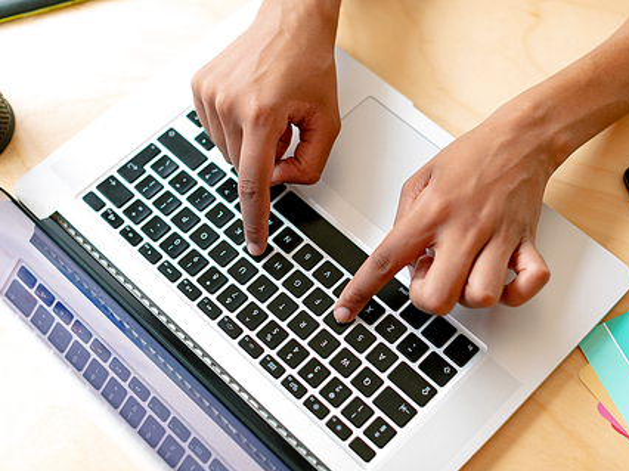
<question>Can you tell if the laptop keyboard located at (x=284, y=291) is more than 80 cm away from the camera?</question>
<answer>Nope</answer>
<question>Give me the direct distance from the black keyboard key located at (x=321, y=232) to the laptop keyboard located at (x=284, y=291). In centimeters, please. Number only.</question>
<answer>4.9</answer>
<question>What's the as-the-crow-flies distance from the point at (x=570, y=297) to the laptop trackpad located at (x=375, y=160) in centimeters? Number only.</question>
<answer>16.2</answer>
<question>Determine the distance from the point at (x=368, y=73) to the point at (x=0, y=80). In centimeters, please. Number only.</question>
<answer>28.1</answer>
